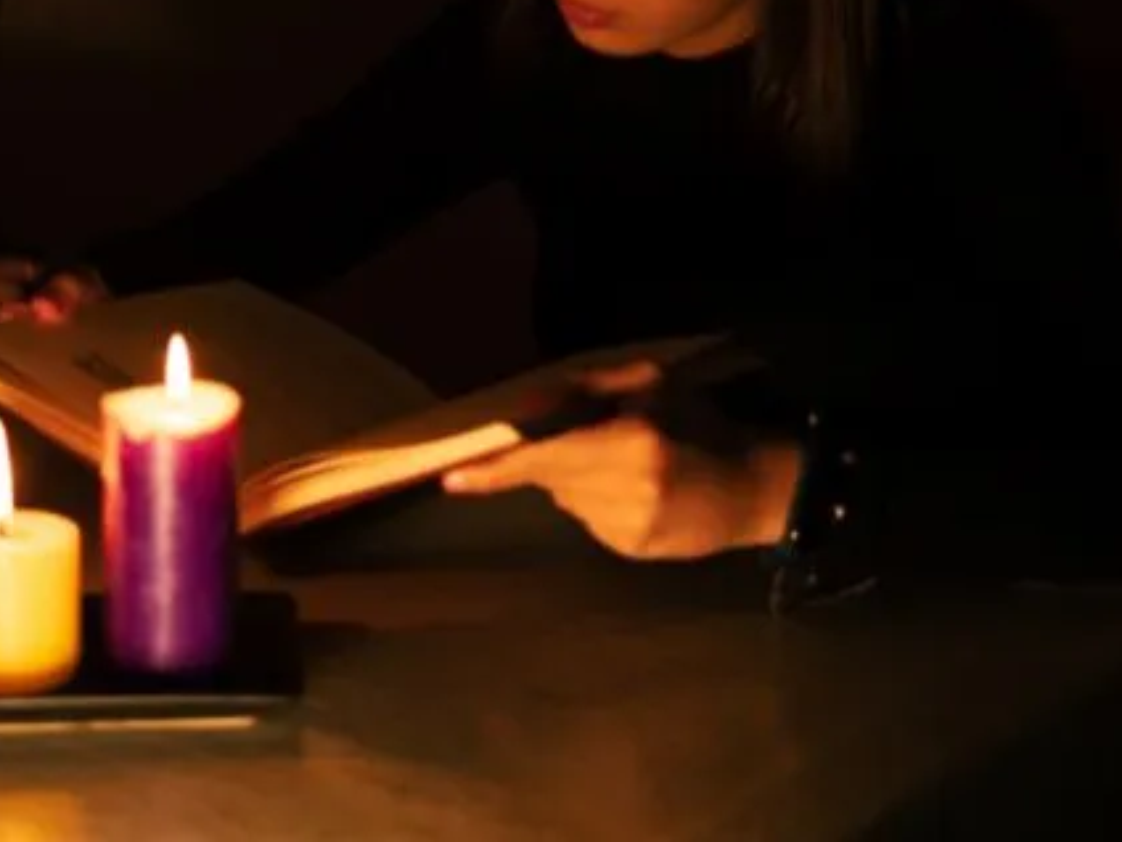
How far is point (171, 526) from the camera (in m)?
2.213
